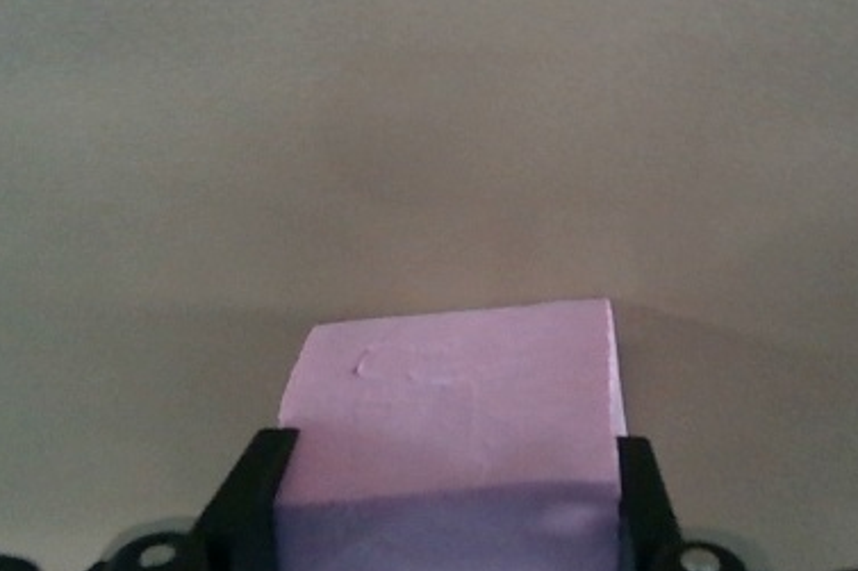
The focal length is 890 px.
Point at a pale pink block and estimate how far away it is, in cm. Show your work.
Position in the image: (447, 501)
Endpoints: (278, 503), (617, 503)
Size in pixels = 617 − 278 = 339 px
Real size ≈ 5.2 cm
Depth = focal length × real size ÷ size in pixels = 890 × 5.2 ÷ 339 = 13.7 cm
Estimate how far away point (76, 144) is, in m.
0.172
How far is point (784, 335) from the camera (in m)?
0.181
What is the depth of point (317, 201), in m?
0.174
